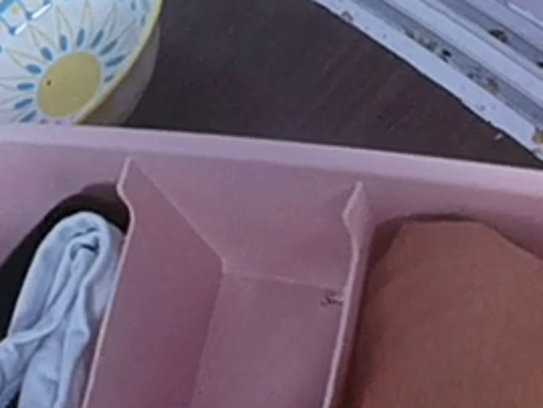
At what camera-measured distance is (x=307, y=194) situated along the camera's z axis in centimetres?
16.5

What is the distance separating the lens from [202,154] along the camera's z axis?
0.526 feet

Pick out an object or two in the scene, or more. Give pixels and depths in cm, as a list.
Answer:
- blue-patterned bowl [33, 35]: 28.9 cm
- pink tray [247, 194]: 17.4 cm
- pale blue garment [33, 366]: 16.4 cm

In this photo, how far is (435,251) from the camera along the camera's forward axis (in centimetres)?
14.7

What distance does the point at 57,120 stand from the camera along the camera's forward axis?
0.272 m

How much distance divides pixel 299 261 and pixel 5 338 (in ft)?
0.293

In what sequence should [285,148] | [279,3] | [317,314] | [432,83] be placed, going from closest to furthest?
[285,148] < [317,314] < [432,83] < [279,3]

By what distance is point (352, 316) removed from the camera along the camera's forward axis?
15.4cm

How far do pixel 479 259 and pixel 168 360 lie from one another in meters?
0.103

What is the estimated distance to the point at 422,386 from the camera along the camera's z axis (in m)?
0.132

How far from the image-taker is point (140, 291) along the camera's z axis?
182 mm

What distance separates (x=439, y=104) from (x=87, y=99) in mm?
138

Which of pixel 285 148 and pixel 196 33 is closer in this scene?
pixel 285 148

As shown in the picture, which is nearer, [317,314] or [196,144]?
[196,144]

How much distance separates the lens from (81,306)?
167 millimetres

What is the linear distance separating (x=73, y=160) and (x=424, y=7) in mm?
169

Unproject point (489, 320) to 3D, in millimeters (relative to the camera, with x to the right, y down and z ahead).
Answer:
(45, 24, 135)

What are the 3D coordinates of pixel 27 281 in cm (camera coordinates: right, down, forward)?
(-6.6, 2.0, 17.7)
